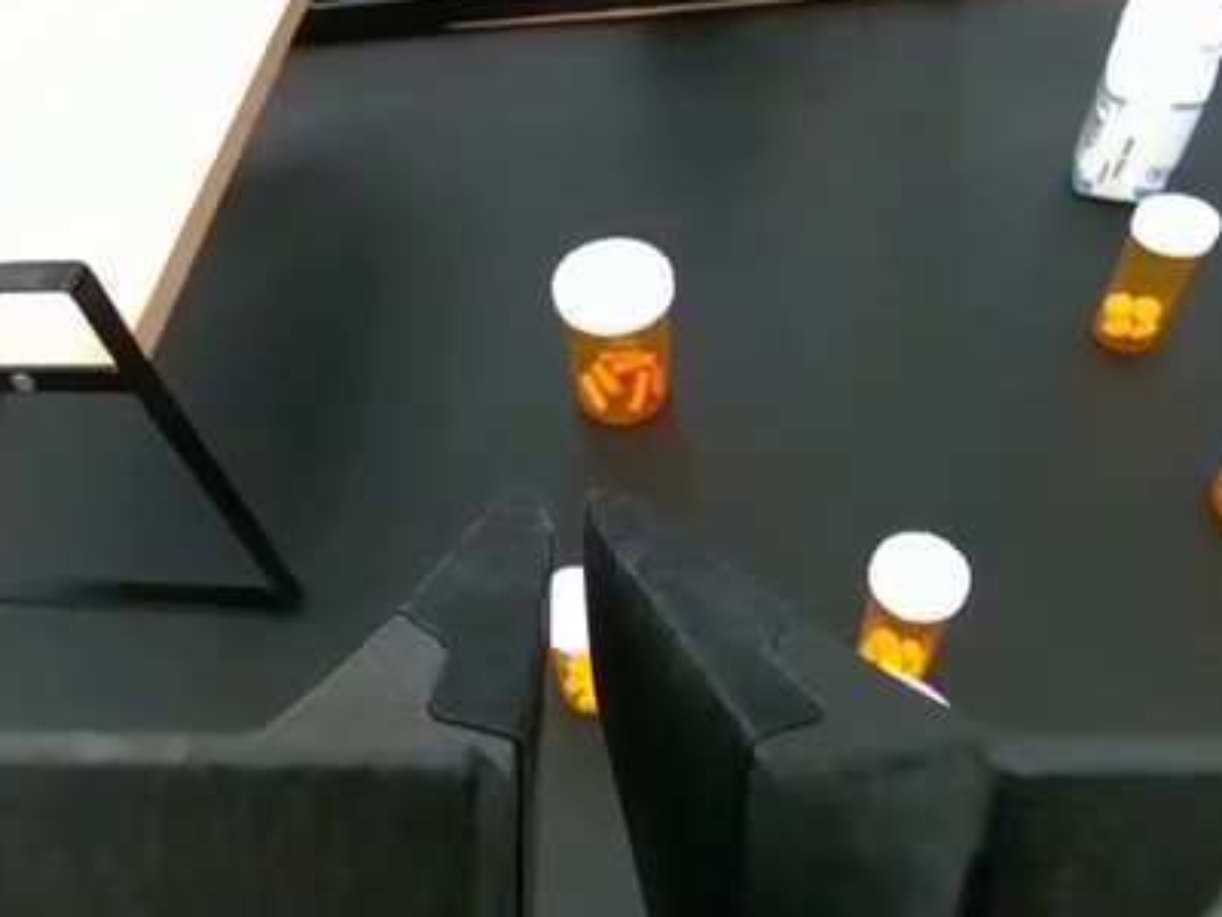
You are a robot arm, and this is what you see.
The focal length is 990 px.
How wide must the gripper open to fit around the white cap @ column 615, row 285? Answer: 44 millimetres, roughly.
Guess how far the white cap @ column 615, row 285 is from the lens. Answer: Around 373 millimetres.
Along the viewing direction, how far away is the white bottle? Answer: I'd say 389 millimetres.
